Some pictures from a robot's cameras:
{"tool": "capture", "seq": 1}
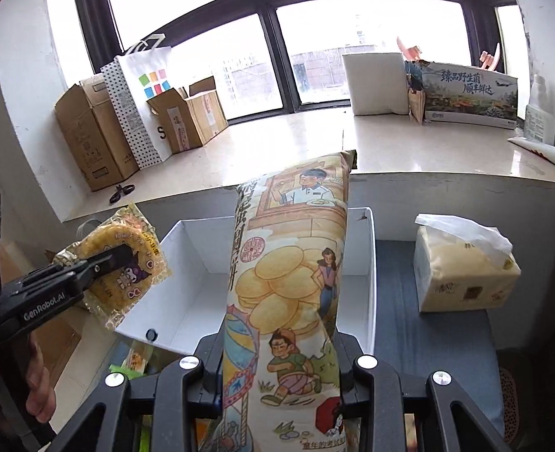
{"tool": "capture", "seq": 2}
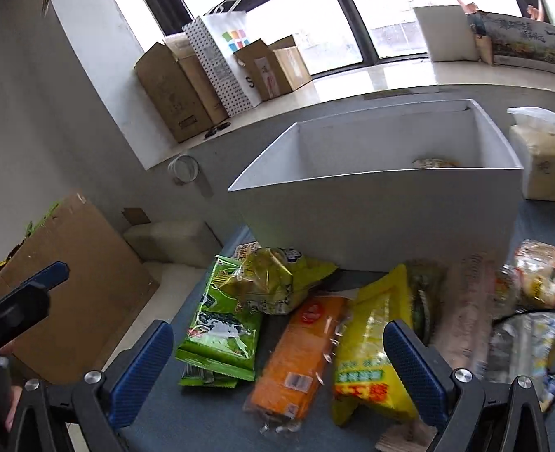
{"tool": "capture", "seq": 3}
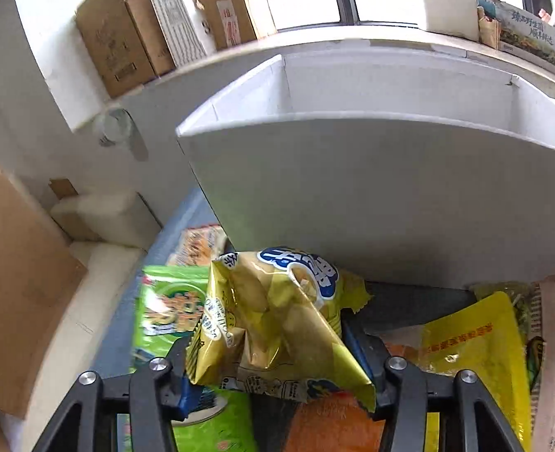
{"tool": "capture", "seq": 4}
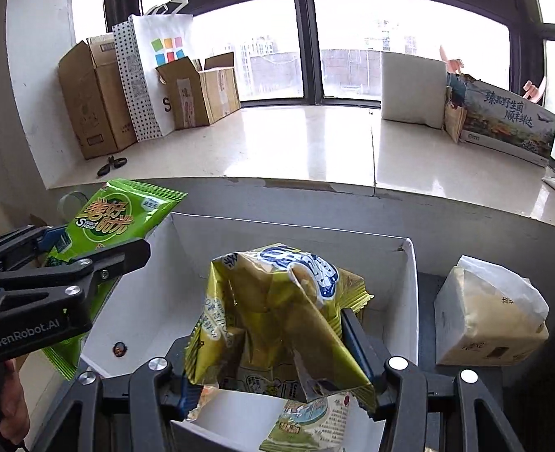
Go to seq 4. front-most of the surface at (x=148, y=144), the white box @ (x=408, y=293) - the white box @ (x=408, y=293)
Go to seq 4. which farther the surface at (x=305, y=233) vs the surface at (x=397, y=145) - the surface at (x=397, y=145)
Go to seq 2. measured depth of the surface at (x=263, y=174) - 335 millimetres
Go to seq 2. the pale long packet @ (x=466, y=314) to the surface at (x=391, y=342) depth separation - 43 millimetres
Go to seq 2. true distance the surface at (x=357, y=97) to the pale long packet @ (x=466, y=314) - 391 millimetres
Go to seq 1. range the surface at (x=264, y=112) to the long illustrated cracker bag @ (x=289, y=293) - 923 millimetres
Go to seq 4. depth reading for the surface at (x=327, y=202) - 322 millimetres
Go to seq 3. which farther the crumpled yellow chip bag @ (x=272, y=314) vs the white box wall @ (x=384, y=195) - the white box wall
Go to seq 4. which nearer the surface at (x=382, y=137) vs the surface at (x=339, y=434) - the surface at (x=339, y=434)
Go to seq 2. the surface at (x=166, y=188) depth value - 856 millimetres
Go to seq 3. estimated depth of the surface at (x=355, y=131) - 95 millimetres
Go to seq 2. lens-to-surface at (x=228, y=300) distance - 269 millimetres
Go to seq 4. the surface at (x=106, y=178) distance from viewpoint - 464 millimetres
